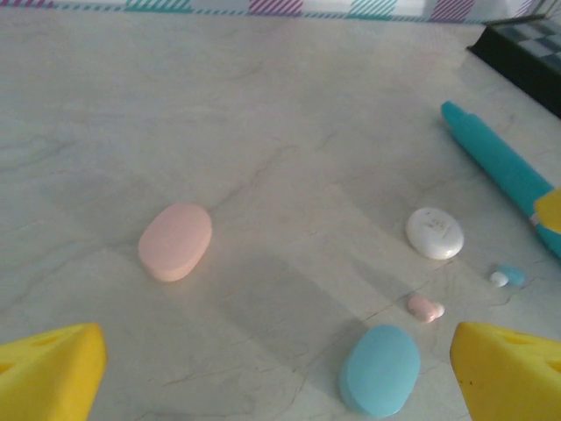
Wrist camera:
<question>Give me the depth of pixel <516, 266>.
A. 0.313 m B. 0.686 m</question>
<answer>A.</answer>
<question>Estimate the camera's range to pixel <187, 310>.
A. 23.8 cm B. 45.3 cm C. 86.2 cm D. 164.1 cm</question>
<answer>A.</answer>
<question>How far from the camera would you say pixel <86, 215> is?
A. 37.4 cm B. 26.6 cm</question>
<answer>B.</answer>
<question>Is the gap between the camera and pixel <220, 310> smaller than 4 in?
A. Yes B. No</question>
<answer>B.</answer>
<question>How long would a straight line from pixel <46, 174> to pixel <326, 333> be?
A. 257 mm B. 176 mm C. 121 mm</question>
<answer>A.</answer>
